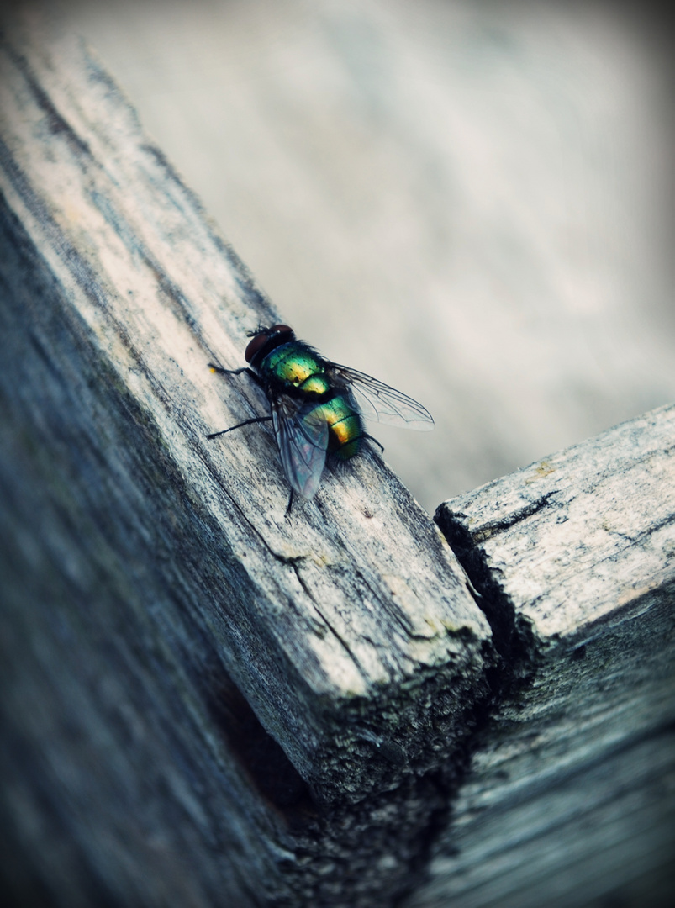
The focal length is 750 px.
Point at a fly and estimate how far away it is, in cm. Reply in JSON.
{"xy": [318, 405], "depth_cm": 4.4}
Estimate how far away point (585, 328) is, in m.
0.065
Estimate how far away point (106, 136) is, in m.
0.045
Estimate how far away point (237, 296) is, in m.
0.040
